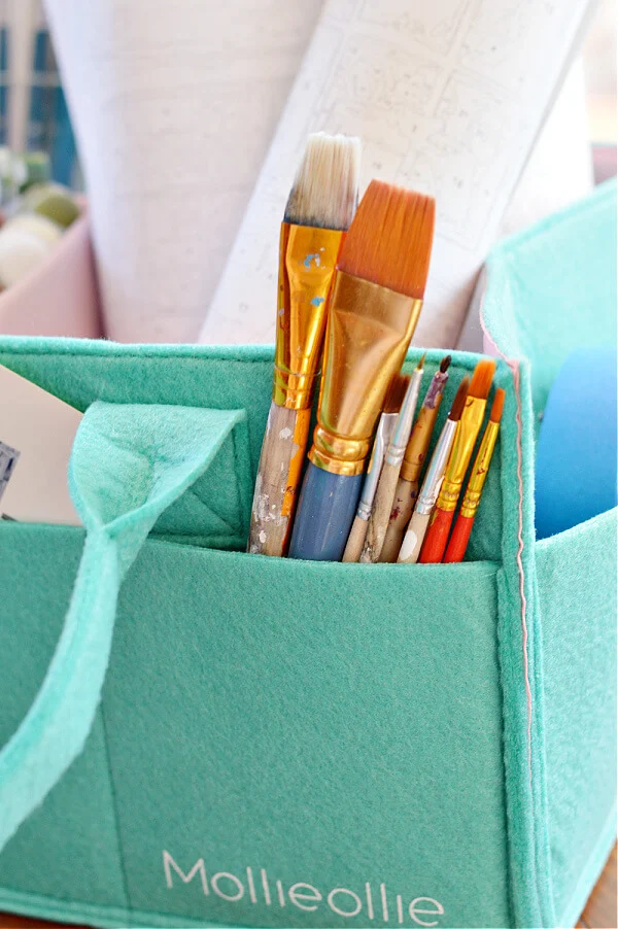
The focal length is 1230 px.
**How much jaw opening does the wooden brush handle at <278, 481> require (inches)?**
0.5

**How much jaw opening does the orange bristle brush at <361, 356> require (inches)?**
0.8

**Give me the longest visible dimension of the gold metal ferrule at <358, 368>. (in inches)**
2.1

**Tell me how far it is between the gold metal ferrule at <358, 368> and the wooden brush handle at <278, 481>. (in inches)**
1.7

